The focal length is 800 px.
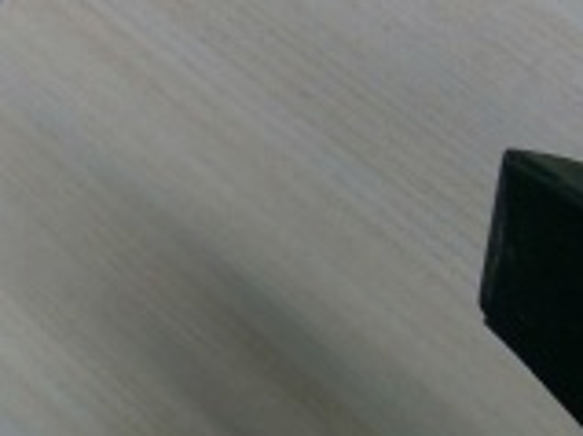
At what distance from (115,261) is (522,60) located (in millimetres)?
88

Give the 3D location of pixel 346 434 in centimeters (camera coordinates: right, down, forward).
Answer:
(0.9, 3.9, 15.7)

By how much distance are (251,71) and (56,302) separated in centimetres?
6.0

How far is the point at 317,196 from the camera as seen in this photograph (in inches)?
6.28

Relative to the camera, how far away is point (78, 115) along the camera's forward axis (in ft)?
0.510

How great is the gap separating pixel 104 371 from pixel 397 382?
54mm

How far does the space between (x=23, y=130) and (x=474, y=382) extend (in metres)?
0.098

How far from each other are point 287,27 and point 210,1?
0.053ft

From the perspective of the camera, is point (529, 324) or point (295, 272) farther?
point (295, 272)

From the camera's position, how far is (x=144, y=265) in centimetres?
15.5

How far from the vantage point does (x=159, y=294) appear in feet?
0.509

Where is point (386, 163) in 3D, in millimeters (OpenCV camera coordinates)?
(17, -11, 161)

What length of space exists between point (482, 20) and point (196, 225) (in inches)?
2.70

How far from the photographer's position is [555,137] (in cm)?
16.5

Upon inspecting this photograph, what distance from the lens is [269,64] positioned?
16.0 cm

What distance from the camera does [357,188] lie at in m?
0.160

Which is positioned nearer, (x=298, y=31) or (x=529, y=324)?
(x=529, y=324)

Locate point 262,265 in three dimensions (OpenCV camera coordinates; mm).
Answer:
(-6, 9, 158)

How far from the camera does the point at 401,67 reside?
163 millimetres

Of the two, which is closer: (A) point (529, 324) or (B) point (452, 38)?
(A) point (529, 324)

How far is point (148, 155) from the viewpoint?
15.6 cm
